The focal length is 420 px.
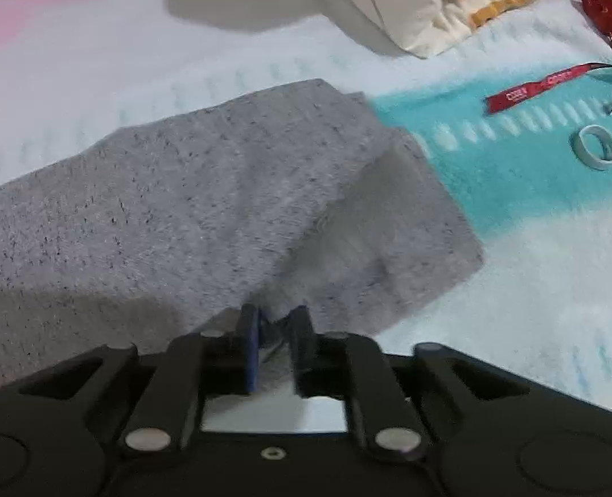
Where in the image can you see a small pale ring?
(596, 147)

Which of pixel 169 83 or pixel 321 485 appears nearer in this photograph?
pixel 321 485

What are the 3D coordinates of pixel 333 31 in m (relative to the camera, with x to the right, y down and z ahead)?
(0.019, -0.134, 0.238)

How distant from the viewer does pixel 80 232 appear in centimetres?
17.8

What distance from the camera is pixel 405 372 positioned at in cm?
9.2

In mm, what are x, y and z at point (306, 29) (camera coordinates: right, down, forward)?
(2, -136, 239)

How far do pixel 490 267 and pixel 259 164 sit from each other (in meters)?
0.116

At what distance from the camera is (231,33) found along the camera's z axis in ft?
0.792

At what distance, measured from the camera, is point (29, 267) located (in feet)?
0.557

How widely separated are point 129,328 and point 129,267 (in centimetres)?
2.7

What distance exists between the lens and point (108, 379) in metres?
0.072

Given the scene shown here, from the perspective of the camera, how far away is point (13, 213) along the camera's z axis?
0.183 metres

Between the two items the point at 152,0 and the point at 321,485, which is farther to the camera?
the point at 152,0

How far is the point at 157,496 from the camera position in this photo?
1.84 inches

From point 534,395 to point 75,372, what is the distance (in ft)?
0.298

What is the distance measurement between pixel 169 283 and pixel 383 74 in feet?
0.527

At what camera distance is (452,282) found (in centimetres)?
17.7

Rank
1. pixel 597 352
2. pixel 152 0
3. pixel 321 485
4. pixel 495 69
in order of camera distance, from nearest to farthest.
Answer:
1. pixel 321 485
2. pixel 597 352
3. pixel 495 69
4. pixel 152 0
